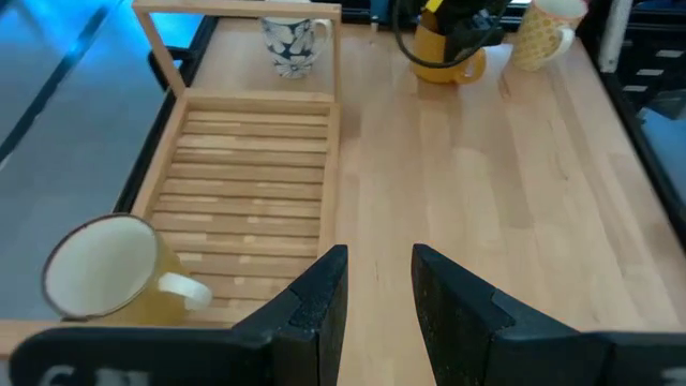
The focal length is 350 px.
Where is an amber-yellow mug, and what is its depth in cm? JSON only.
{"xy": [118, 282], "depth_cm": 29.3}
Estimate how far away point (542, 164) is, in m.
0.52
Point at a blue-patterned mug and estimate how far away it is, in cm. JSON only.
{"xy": [294, 47], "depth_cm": 54.4}
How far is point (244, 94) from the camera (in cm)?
54.6
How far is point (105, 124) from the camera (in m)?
1.75
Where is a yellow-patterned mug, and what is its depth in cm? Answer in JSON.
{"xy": [543, 38], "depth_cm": 56.6}
